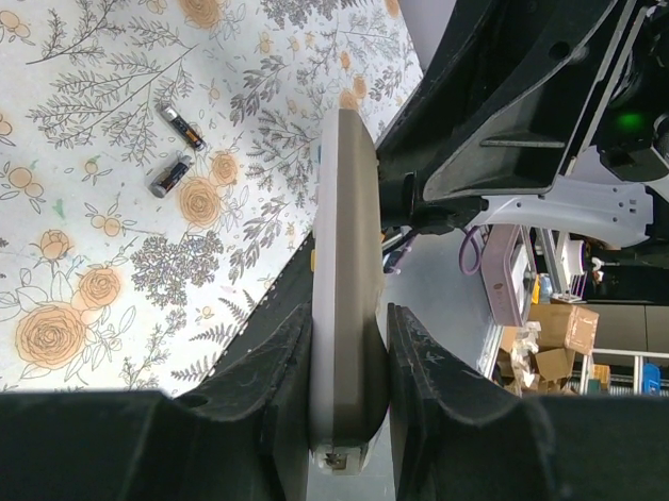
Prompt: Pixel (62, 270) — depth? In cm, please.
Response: ~30.4cm

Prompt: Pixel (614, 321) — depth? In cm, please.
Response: ~401.0cm

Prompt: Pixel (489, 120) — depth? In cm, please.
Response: ~17.9cm

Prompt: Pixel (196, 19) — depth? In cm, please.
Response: ~39.4cm

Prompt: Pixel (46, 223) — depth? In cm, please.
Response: ~29.8cm

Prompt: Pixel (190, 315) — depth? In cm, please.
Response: ~37.7cm

